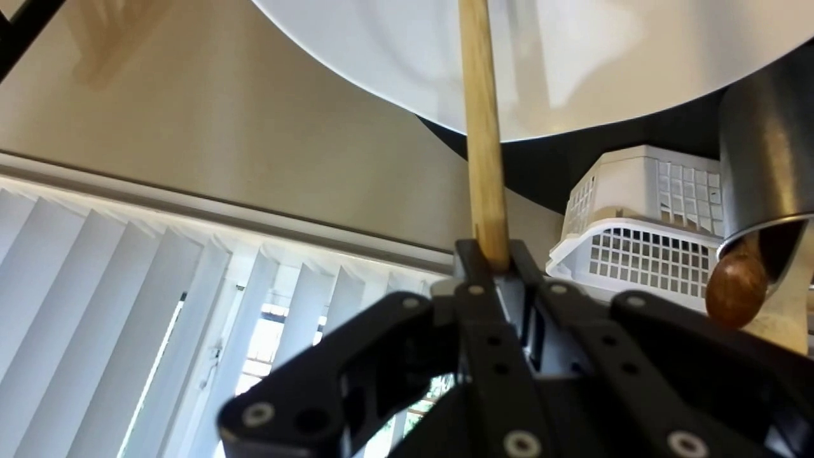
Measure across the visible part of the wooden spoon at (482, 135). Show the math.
Actual size ≈ 1.1 cm
Opposite edges: (467, 137), (499, 134)
Size in pixels = √((499 - 467)² + (137 - 134)²) = 32 px
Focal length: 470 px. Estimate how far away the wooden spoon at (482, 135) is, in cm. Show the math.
Distance from the camera = focal length × actual size / size in pixels = 470 × 1.1 / 32 = 16.2 cm
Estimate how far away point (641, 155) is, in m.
0.507
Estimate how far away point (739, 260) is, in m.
0.375
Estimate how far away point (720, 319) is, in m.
0.378
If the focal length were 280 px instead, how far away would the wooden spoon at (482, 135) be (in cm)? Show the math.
Distance from the camera = focal length × actual size / size in pixels = 280 × 1.1 / 32 = 9.6 cm
